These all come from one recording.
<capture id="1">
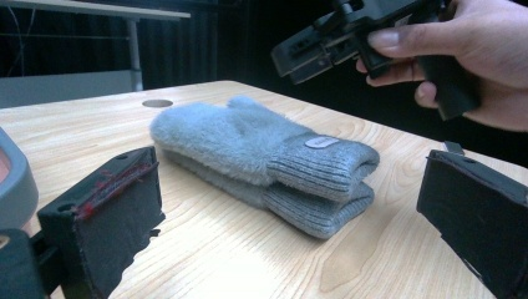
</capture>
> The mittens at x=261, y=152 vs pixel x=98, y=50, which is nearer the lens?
the mittens at x=261, y=152
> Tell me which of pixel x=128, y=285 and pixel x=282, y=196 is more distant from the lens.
pixel x=282, y=196
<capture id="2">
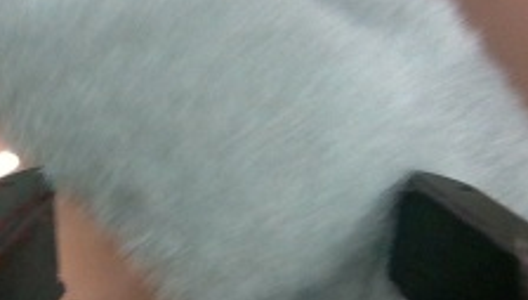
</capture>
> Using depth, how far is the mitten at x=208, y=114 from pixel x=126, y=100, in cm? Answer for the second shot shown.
1.4 cm
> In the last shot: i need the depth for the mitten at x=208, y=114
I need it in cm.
8.3 cm
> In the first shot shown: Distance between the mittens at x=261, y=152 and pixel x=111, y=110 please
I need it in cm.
31.0 cm
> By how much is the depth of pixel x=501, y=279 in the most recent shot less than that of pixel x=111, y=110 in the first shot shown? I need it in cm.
34.2 cm
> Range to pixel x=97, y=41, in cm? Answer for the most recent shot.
8.3 cm
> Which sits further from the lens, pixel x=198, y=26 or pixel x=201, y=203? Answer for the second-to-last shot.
pixel x=198, y=26
